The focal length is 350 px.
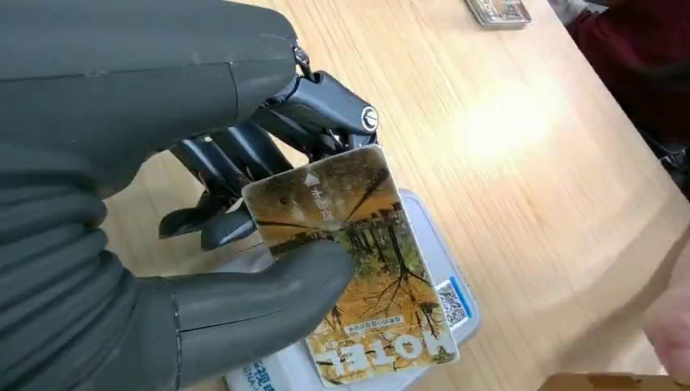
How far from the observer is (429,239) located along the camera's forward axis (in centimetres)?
18.4

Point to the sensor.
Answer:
(277,371)

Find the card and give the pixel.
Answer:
(359, 269)

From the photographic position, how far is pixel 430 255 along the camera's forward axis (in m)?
0.18
